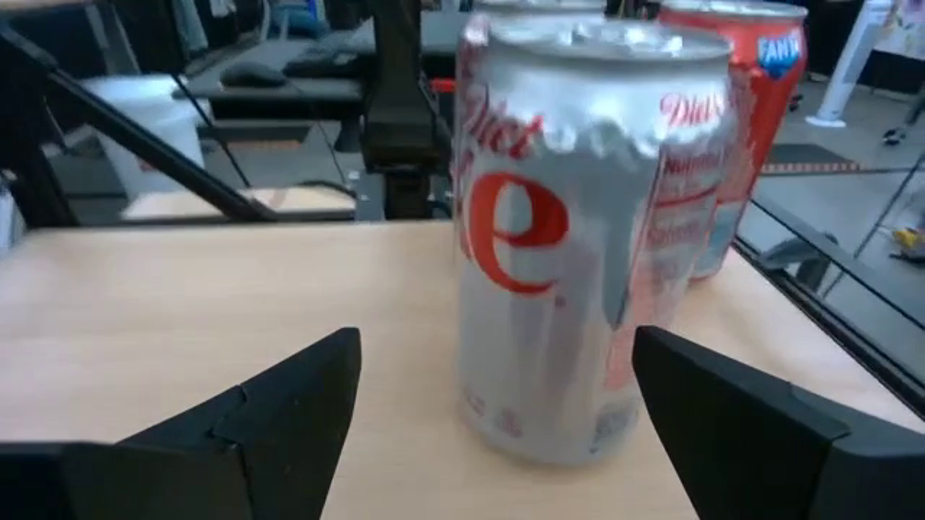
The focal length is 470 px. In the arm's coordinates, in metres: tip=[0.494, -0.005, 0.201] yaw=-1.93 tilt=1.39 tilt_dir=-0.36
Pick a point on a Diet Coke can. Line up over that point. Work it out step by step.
Diet Coke can: pixel (596, 117)
Going straight down, the gripper lands at: (486, 503)
Gap right in the image ≈ 0.015 m
Gap up in the image ≈ 0.011 m
Image right, in the arm's axes = (cos(yaw), sin(yaw)) = (cos(-1.93), sin(-1.93)) = (-0.352, -0.936)
Image up, in the arm's axes = (-sin(yaw), cos(yaw)) = (0.936, -0.352)
Move = gap right × image right + gap up × image up = 0.015 × (-0.352, -0.936) + 0.011 × (0.936, -0.352) = (0.005, -0.018) m
Goal = tip + move = (0.494, -0.005) + (0.005, -0.018) = (0.499, -0.023) m
Distance to move = √(0.005² + (-0.018)²) = 0.019 m
Lined up to begin with (within 0.02 m)? 0.019 < 0.02, so yes
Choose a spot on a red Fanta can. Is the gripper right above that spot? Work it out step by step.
Red Fanta can: pixel (759, 23)
Going straight down, the gripper lands at: (486, 503)
Gap right in the image ≈ 0.099 m
Gap up in the image ≈ 0.107 m
Image right, in the arm's axes = (cos(yaw), sin(yaw)) = (cos(-1.93), sin(-1.93)) = (-0.352, -0.936)
Image up, in the arm's axes = (-sin(yaw), cos(yaw)) = (0.936, -0.352)
Move = gap right × image right + gap up × image up = 0.099 × (-0.352, -0.936) + 0.107 × (0.936, -0.352) = (0.065, -0.130) m
Goal = tip + move = (0.494, -0.005) + (0.065, -0.130) = (0.559, -0.135) m
Distance to move = √(0.065² + (-0.130)²) = 0.145 m
Lined up (within 0.02 m)? 0.145 ≥ 0.02, so no
